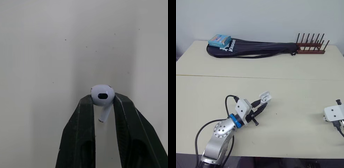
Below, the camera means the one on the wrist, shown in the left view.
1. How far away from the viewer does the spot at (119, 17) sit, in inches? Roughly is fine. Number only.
4
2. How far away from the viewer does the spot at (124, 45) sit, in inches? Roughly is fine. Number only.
4
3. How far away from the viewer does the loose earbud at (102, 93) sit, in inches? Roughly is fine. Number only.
4
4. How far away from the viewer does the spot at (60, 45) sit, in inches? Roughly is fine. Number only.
4
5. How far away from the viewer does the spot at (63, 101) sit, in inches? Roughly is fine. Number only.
5
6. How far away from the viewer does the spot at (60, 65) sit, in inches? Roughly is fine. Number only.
4
